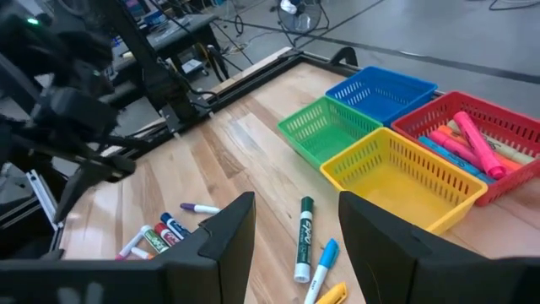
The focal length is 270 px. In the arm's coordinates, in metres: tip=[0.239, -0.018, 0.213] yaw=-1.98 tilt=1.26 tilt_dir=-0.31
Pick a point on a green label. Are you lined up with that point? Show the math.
Green label: pixel (305, 237)
Where the gripper would land, going straight down: below the picture
Error right in the picture ≈ -0.035 m
Error up in the picture ≈ 0.129 m
Picture right, in the arm's axes = (cos(yaw), sin(yaw)) = (cos(-1.98), sin(-1.98)) = (-0.398, -0.917)
Picture up, in the arm's axes = (-sin(yaw), cos(yaw)) = (0.917, -0.398)
Move = error right × picture right + error up × picture up = -0.035 × (-0.398, -0.917) + 0.129 × (0.917, -0.398) = (0.132, -0.019) m
New position = tip + move = (0.239, -0.018) + (0.132, -0.019) = (0.371, -0.037) m
Length of the move = √(0.132² + (-0.019)²) = 0.133 m
Lined up (within 0.02 m)? 0.133 ≥ 0.02, so no
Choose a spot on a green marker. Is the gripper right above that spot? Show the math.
Green marker: pixel (302, 268)
Where the gripper would land, going straight down: below the picture
Error right in the picture ≈ -0.043 m
Error up in the picture ≈ 0.088 m
Picture right, in the arm's axes = (cos(yaw), sin(yaw)) = (cos(-1.98), sin(-1.98)) = (-0.398, -0.917)
Picture up, in the arm's axes = (-sin(yaw), cos(yaw)) = (0.917, -0.398)
Move = error right × picture right + error up × picture up = -0.043 × (-0.398, -0.917) + 0.088 × (0.917, -0.398) = (0.098, 0.004) m
New position = tip + move = (0.239, -0.018) + (0.098, 0.004) = (0.337, -0.014) m
Length of the move = √(0.098² + 0.004²) = 0.098 m
Lined up (within 0.02 m)? 0.098 ≥ 0.02, so no
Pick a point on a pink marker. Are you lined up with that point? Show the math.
Pink marker: pixel (492, 165)
Where the gripper would land, going straight down: below the picture
Error right in the picture ≈ 0.193 m
Error up in the picture ≈ 0.158 m
Picture right, in the arm's axes = (cos(yaw), sin(yaw)) = (cos(-1.98), sin(-1.98)) = (-0.398, -0.917)
Picture up, in the arm's axes = (-sin(yaw), cos(yaw)) = (0.917, -0.398)
Move = error right × picture right + error up × picture up = 0.193 × (-0.398, -0.917) + 0.158 × (0.917, -0.398) = (0.068, -0.240) m
New position = tip + move = (0.239, -0.018) + (0.068, -0.240) = (0.307, -0.258) m
Length of the move = √(0.068² + (-0.240)²) = 0.249 m
Lined up (within 0.02 m)? 0.249 ≥ 0.02, so no
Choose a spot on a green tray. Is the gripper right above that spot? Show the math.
Green tray: pixel (326, 126)
Where the gripper would land, going straight down: below the picture
Error right in the picture ≈ 0.029 m
Error up in the picture ≈ 0.365 m
Picture right, in the arm's axes = (cos(yaw), sin(yaw)) = (cos(-1.98), sin(-1.98)) = (-0.398, -0.917)
Picture up, in the arm's axes = (-sin(yaw), cos(yaw)) = (0.917, -0.398)
Move = error right × picture right + error up × picture up = 0.029 × (-0.398, -0.917) + 0.365 × (0.917, -0.398) = (0.323, -0.172) m
New position = tip + move = (0.239, -0.018) + (0.323, -0.172) = (0.562, -0.190) m
Length of the move = √(0.323² + (-0.172)²) = 0.366 m
Lined up (within 0.02 m)? 0.366 ≥ 0.02, so no
